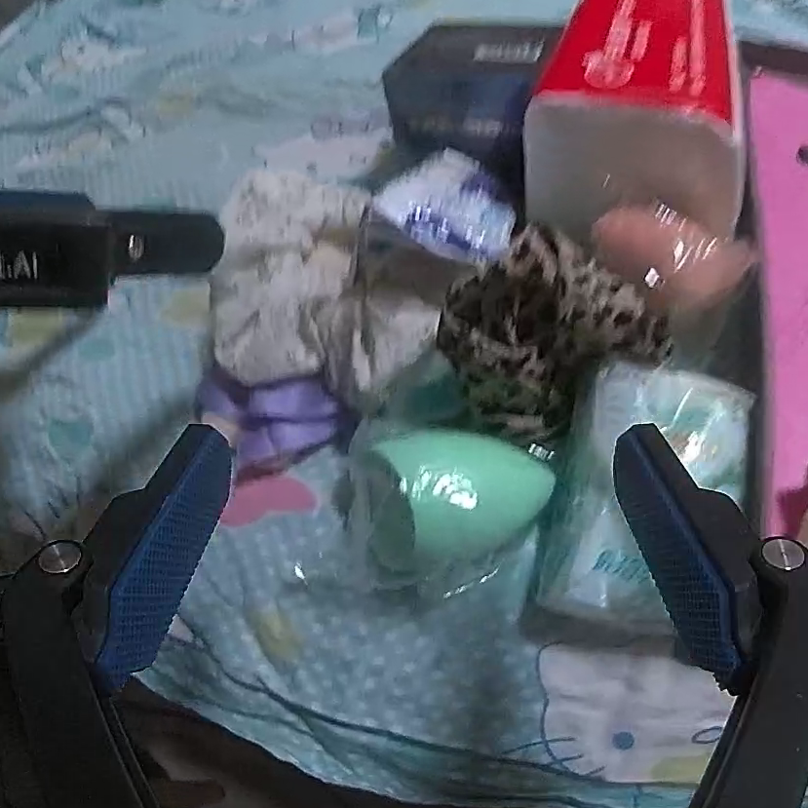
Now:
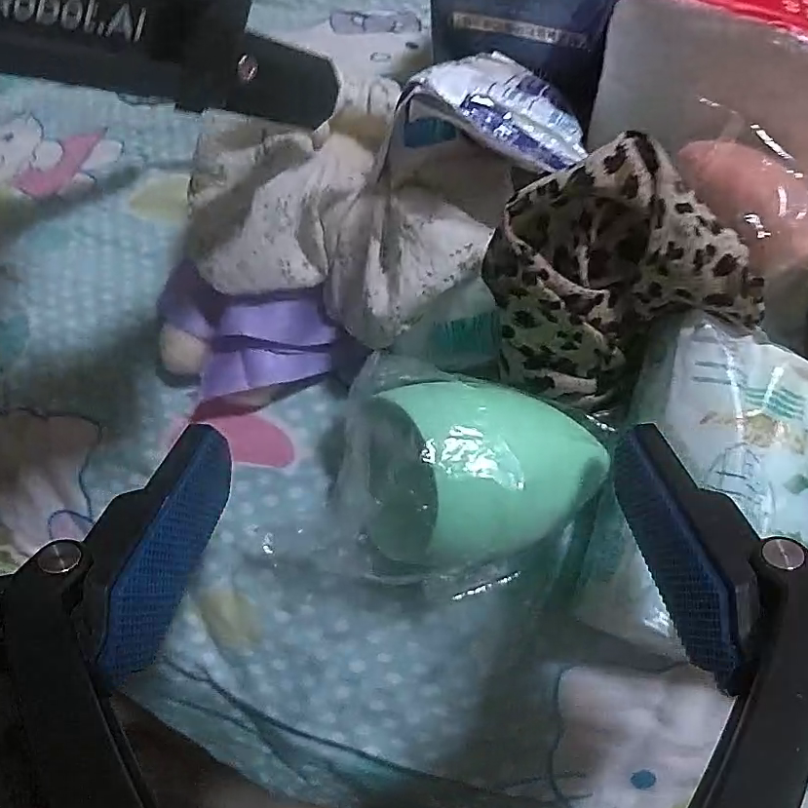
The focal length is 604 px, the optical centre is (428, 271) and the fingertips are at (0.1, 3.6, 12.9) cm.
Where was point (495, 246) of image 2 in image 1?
[441, 328]
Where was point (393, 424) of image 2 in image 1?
[380, 468]
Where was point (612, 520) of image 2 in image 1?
[561, 525]
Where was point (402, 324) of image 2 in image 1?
[381, 393]
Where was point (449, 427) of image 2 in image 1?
[419, 465]
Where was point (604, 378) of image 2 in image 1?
[550, 415]
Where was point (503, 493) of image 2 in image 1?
[460, 510]
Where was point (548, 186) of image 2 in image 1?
[472, 281]
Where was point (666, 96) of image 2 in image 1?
[578, 179]
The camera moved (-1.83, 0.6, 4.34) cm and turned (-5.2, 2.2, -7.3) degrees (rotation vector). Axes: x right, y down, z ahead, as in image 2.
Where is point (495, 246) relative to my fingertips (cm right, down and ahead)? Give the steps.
Same point in image 1: (441, 328)
Lens distortion: small
With the camera's turn undone = (441, 328) rotated by (5.2, -2.2, 7.3) degrees = (414, 273)
Disparity in x = 414 - 495 = -81 px
Pixels from centre = 414 - 428 = -14 px
Depth = (focal length * move right - pixels from centre * move ahead) / disparity = (604 * (-1.83) - (-14) * 4.34) / (-81) = (-1105.32 - (-60.76)) / (-81) = -1044.56 / (-81) = 12.9 cm
Right of the camera = (x - centre x) * depth / focal length = (495 - 428) * 12.9 / 604 = 1.4 cm
Down from the camera = (y - centre y) * depth / focal length = (246 - 271) * 12.9 / 604 = -0.5 cm
Offset = (right, down, depth) - fingertips = (1.4, -0.5, 12.9) - (0.1, 3.6, 12.9) = (1.3, -4.1, 0.0) cm
Between the fingers? no
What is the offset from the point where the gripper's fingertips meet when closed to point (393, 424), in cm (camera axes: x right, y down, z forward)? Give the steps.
Same point in image 1: (380, 468)
Lens distortion: small
With the camera's turn undone = (380, 468) rotated by (5.2, -2.2, 7.3) degrees = (337, 401)
Disparity in x = 337 - 393 = -56 px
Pixels from centre = 337 - 428 = -91 px
Depth = (focal length * move right - pixels from centre * move ahead) / disparity = (604 * (-1.83) - (-91) * 4.34) / (-56) = (-1105.32 - (-394.94)) / (-56) = -710.38 / (-56) = 12.7 cm
Right of the camera = (x - centre x) * depth / focal length = (393 - 428) * 12.7 / 604 = -0.7 cm
Down from the camera = (y - centre y) * depth / focal length = (424 - 271) * 12.7 / 604 = 3.2 cm
Offset = (right, down, depth) - fingertips = (-0.7, 3.2, 12.7) - (0.1, 3.6, 12.9) = (-0.8, -0.4, -0.2) cm
Between the fingers? yes
